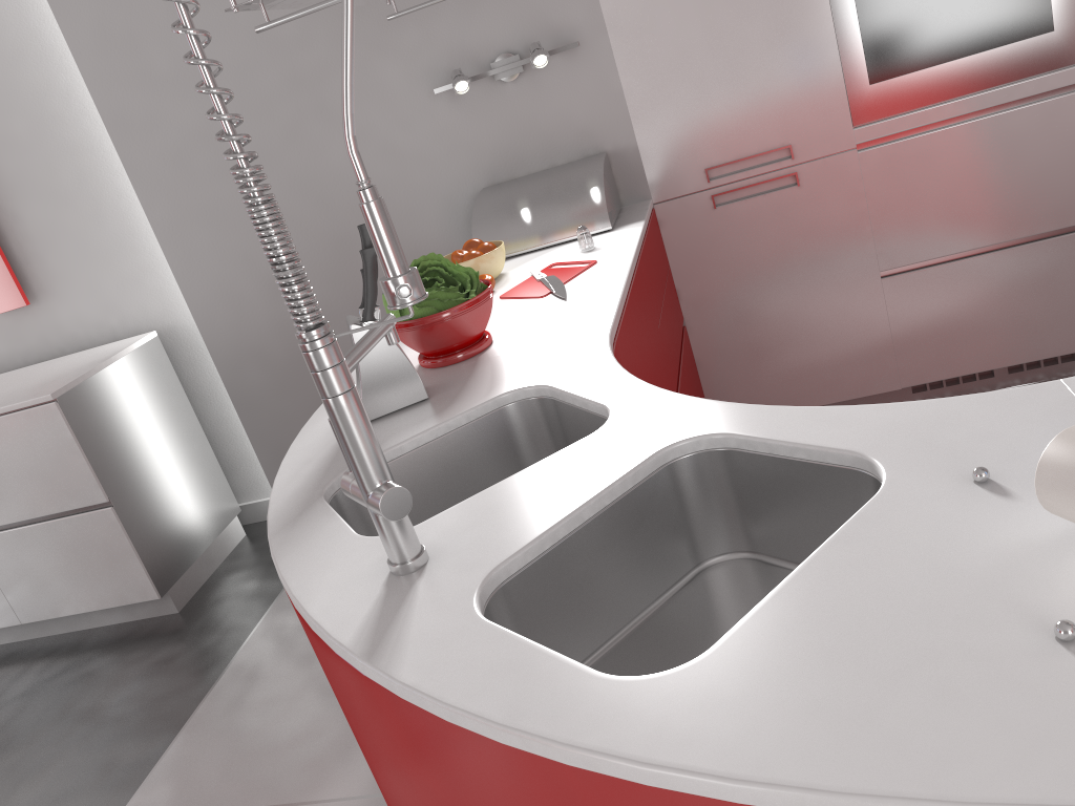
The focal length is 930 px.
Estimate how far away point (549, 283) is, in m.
2.20
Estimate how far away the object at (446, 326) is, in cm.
190.1
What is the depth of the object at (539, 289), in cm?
225.9
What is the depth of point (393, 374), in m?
1.64
